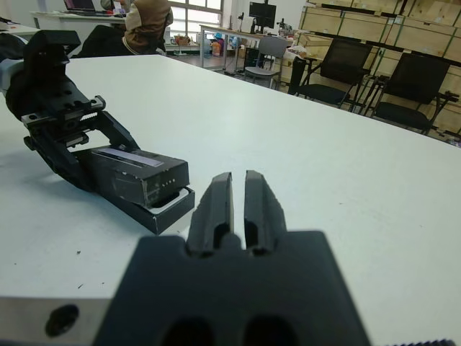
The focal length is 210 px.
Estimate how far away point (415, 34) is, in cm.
200.2
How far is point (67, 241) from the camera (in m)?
0.168
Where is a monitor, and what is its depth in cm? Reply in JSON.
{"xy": [263, 12], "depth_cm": 338.1}
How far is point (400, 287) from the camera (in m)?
0.177
